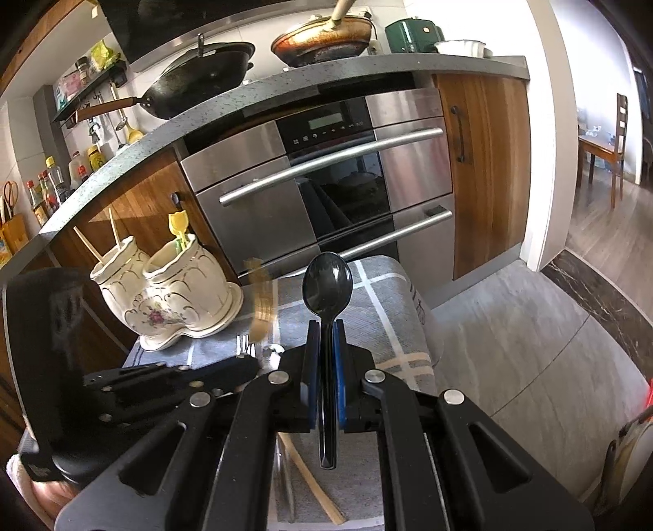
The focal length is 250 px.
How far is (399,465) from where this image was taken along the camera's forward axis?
4.2cm

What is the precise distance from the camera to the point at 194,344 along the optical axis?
0.298 metres

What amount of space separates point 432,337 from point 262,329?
32.2 centimetres

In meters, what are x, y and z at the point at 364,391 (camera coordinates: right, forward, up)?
(0.014, 0.076, -0.041)

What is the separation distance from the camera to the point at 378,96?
432mm

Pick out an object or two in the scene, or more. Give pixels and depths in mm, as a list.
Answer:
- black spoon [327, 286]: 140 mm

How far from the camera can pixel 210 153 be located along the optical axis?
41.4 centimetres

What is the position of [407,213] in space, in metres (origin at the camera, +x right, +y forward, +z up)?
(0.214, 0.600, 0.137)

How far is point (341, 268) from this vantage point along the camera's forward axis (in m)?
0.143

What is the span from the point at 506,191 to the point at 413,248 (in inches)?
16.87

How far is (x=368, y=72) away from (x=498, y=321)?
2.748 ft

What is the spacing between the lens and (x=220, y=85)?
1.663ft

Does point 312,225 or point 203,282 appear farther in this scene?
point 312,225

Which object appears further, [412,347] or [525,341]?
[525,341]

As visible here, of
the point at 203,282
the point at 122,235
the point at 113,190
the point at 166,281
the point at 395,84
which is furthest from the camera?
the point at 395,84

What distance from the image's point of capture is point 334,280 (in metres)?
0.140

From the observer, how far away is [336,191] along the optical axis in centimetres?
52.7

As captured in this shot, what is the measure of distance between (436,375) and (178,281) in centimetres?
71.4
